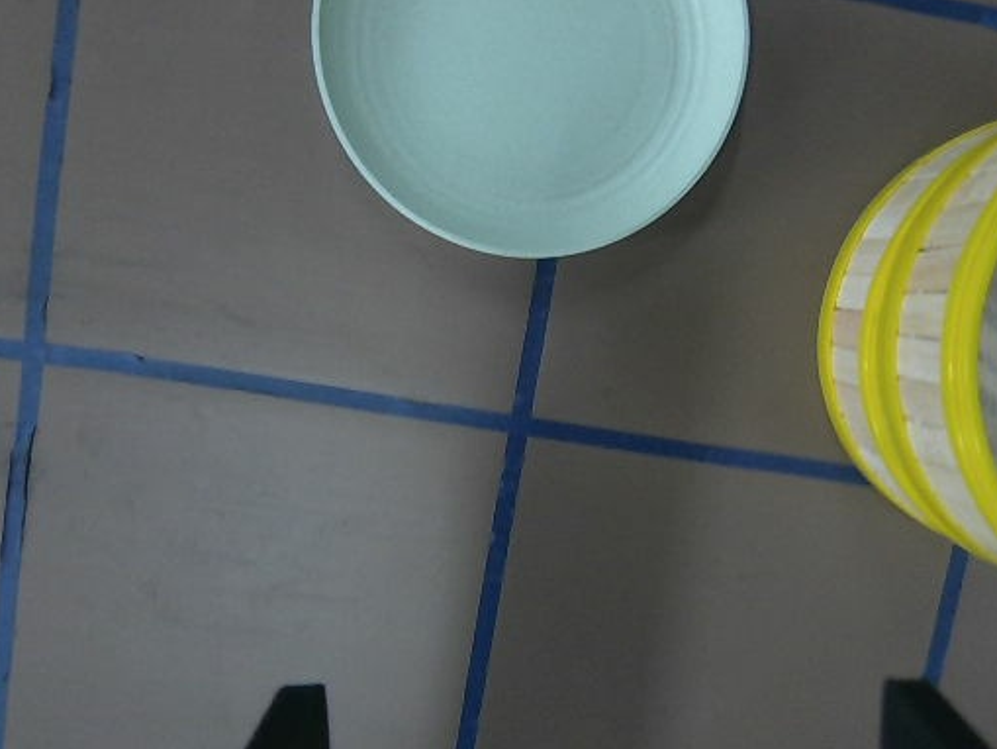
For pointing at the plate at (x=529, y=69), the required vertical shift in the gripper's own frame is up.
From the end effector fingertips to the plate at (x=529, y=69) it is 34.2cm.
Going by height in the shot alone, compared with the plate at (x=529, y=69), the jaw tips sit lower.
